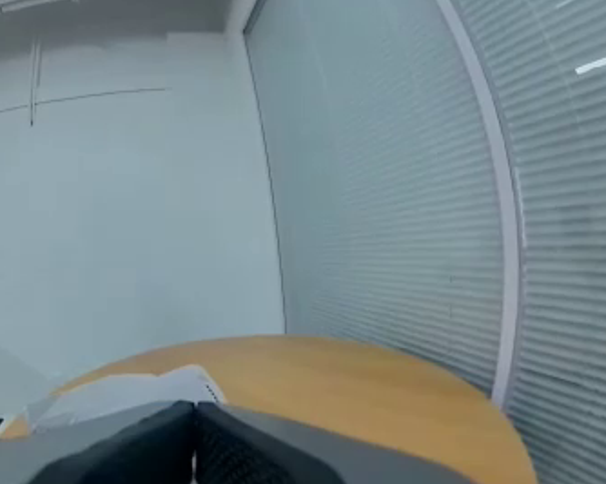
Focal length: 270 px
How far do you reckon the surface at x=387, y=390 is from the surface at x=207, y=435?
I'd say 0.574m.

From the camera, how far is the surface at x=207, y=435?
0.086m, roughly.

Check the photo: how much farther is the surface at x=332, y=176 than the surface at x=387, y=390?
0.523m behind.

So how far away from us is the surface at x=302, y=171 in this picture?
The surface at x=302, y=171 sits about 1.257m away.

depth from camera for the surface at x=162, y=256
About 1.441m from the camera.

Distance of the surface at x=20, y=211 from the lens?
That's 1.029m.

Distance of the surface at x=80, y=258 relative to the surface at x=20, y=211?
Approximately 0.497m.

